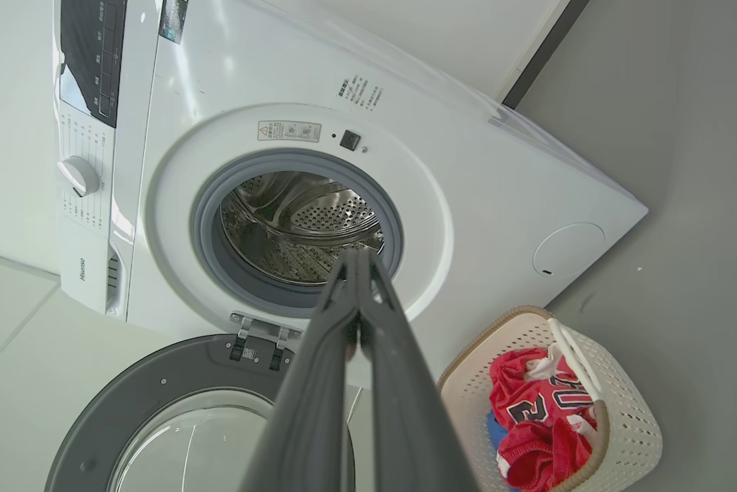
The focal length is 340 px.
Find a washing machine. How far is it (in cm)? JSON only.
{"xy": [271, 146], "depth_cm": 45.6}
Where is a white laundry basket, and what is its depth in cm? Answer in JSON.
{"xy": [626, 455], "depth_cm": 35.7}
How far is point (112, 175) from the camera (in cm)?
46.9
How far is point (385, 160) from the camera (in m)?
0.465
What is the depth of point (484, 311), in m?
0.617
